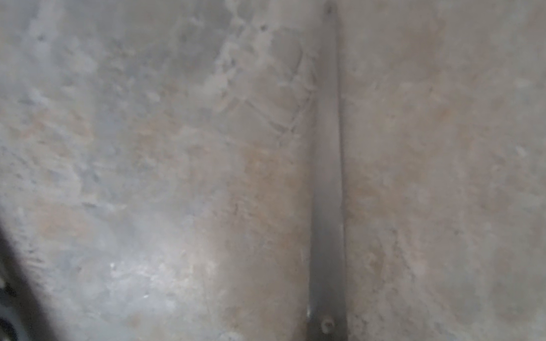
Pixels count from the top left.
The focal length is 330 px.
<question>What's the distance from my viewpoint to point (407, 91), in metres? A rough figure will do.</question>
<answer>0.07</answer>
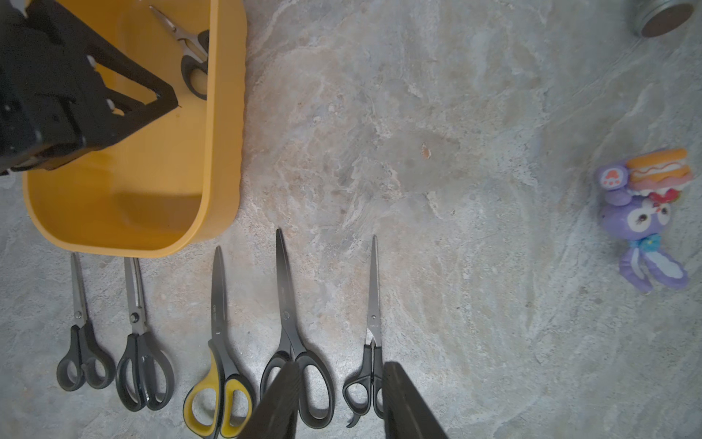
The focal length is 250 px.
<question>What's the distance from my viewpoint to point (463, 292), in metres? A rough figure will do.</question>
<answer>0.22</answer>
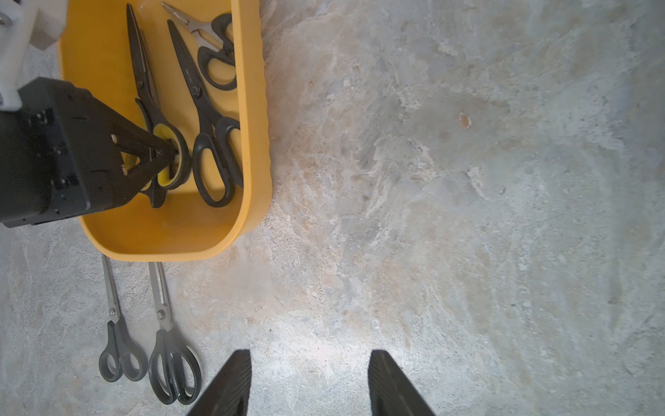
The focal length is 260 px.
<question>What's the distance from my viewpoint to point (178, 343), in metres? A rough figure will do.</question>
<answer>0.25</answer>
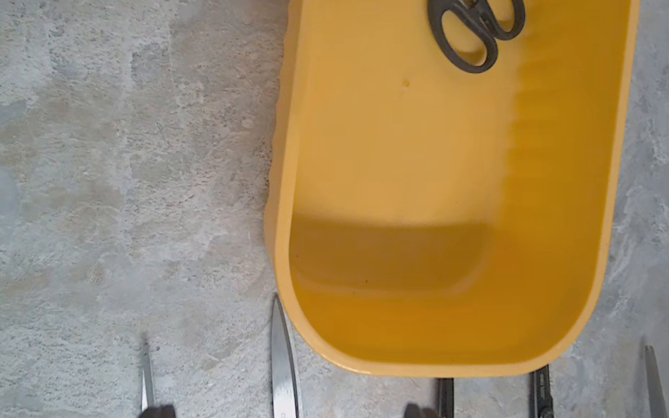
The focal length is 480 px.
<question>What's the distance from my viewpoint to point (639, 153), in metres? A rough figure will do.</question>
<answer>0.33</answer>
